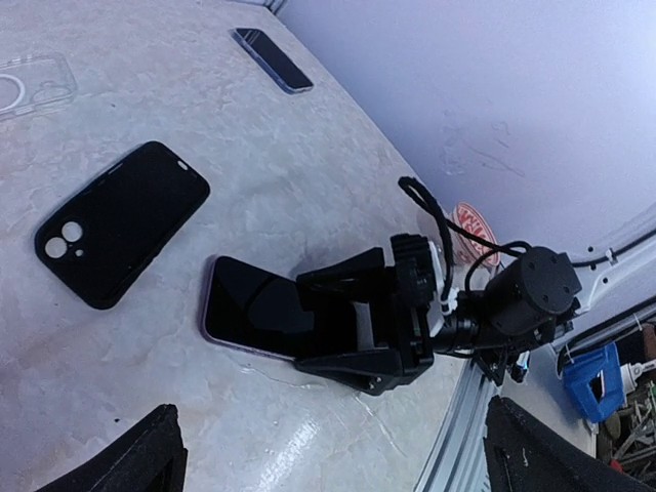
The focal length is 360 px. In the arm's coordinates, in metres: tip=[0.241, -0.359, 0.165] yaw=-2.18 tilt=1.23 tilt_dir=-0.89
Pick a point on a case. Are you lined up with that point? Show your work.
Case: pixel (135, 205)
Going straight down, the gripper lands at: (180, 451)
Error right in the picture ≈ -0.075 m
Error up in the picture ≈ 0.166 m
Picture right, in the arm's axes = (cos(yaw), sin(yaw)) = (cos(-2.18), sin(-2.18)) = (-0.572, -0.820)
Picture up, in the arm's axes = (-sin(yaw), cos(yaw)) = (0.820, -0.572)
Move = error right * picture right + error up * picture up = -0.075 * (-0.572, -0.820) + 0.166 * (0.820, -0.572) = (0.179, -0.033) m
Goal = tip + move = (0.241, -0.359) + (0.179, -0.033) = (0.420, -0.392) m
Length of the move = sqrt(0.179^2 + (-0.033)^2) = 0.182 m
Lined up (within 0.02 m)? 0.182 >= 0.02, so no
